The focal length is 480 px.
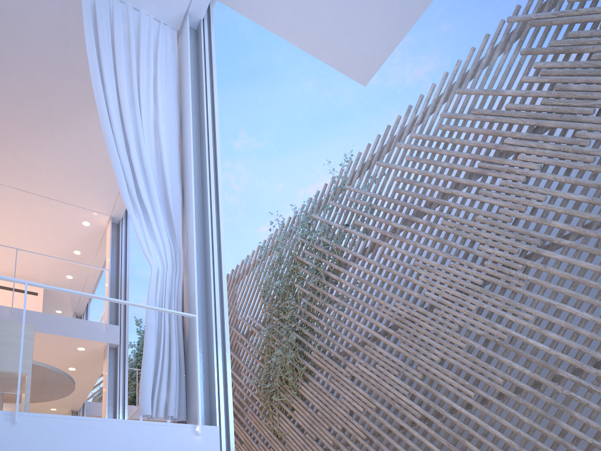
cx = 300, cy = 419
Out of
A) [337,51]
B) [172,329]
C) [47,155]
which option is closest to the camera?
[172,329]

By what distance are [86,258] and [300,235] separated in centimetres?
208

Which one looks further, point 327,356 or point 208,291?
point 327,356

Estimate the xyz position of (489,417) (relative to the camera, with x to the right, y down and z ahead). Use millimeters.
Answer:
(1683, -23, 4308)

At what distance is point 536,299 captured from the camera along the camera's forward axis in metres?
2.80

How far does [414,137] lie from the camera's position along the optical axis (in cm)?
366

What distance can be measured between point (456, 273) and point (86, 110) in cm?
266

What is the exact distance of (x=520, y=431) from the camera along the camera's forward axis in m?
2.78

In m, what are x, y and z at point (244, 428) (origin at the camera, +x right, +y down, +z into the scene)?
(-0.59, 0.10, 5.11)

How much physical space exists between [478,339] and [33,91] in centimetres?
320

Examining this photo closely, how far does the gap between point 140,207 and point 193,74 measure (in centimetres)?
93

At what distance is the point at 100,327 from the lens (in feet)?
12.5

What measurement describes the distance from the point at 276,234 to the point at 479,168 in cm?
233

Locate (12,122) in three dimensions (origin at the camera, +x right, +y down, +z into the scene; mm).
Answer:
(-1906, -1963, 3190)

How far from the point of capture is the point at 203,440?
2013mm

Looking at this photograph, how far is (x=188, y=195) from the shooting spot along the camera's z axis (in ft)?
7.80

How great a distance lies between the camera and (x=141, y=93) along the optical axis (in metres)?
2.46

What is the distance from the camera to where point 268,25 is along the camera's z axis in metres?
2.95

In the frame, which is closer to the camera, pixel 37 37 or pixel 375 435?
pixel 37 37

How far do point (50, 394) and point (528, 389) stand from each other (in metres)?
2.59

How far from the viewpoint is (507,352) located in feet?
9.72

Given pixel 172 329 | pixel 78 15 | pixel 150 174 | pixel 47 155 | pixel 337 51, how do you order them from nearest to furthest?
pixel 172 329 < pixel 150 174 < pixel 78 15 < pixel 337 51 < pixel 47 155
